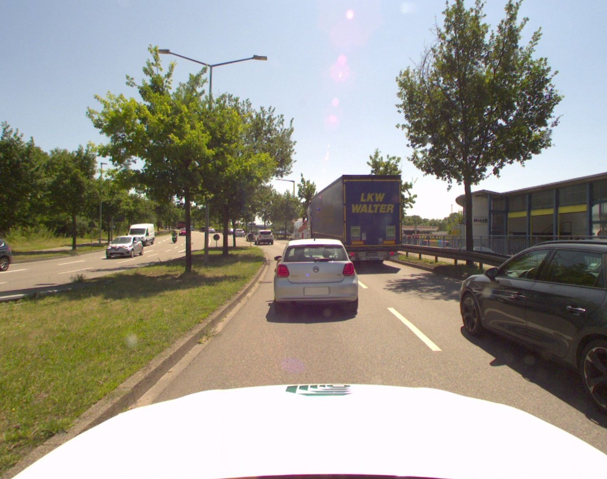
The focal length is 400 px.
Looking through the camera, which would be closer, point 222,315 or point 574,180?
point 222,315

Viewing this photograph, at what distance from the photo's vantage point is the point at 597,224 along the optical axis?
2631cm

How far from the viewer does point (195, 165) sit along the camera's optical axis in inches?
582

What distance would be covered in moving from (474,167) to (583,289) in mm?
11407

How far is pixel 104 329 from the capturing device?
6077 millimetres

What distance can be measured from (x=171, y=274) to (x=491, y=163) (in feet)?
40.9

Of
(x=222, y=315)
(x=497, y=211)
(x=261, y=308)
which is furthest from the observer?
(x=497, y=211)

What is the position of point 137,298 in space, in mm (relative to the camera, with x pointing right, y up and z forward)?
(-3785, -1339, 9222)

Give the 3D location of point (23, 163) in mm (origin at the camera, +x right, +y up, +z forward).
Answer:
(-16414, 4382, 23635)

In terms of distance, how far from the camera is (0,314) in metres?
7.50

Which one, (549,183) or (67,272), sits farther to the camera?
(549,183)

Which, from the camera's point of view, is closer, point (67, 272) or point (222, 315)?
point (222, 315)

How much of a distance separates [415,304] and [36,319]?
7.27 m

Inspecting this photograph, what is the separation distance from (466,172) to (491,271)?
9.70 m

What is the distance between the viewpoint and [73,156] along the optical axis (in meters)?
33.5

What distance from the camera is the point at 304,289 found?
7344 mm

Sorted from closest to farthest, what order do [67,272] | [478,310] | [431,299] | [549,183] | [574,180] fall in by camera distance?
[478,310]
[431,299]
[67,272]
[574,180]
[549,183]

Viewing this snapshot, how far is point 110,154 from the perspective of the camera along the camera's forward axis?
12972 mm

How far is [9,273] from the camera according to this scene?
60.9ft

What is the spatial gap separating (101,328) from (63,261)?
2413 cm

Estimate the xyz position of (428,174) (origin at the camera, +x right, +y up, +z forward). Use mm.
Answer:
(5395, 2747, 16778)

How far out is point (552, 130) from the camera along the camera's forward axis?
482 inches

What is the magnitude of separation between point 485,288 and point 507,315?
0.74 m
